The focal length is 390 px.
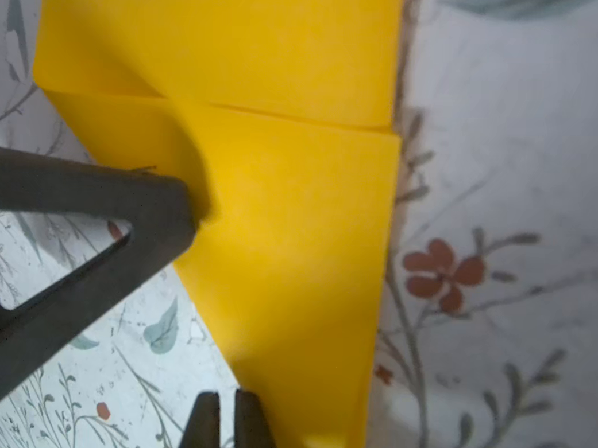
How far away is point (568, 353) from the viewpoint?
0.231 ft

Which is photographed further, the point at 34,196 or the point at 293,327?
the point at 293,327

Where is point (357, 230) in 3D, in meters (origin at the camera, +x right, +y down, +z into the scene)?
(0.010, 0.001, 0.077)

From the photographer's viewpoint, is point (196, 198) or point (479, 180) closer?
point (479, 180)

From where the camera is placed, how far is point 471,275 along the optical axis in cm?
7.3

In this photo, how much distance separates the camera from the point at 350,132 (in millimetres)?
71

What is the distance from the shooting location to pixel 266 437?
8.0cm

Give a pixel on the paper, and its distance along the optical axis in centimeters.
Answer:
[247, 8], 6.9 centimeters

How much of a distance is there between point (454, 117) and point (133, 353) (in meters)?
0.12

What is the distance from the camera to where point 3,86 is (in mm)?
123

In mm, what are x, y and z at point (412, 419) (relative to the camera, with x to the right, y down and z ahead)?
(22, 37, 87)

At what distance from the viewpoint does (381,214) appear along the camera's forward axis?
0.07 m

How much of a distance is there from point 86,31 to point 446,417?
0.12m

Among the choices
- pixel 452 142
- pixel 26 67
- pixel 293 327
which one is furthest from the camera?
pixel 26 67

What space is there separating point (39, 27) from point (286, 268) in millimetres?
98

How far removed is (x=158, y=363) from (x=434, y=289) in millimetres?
92

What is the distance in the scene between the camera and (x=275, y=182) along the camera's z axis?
80 mm

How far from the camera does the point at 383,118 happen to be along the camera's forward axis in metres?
0.07
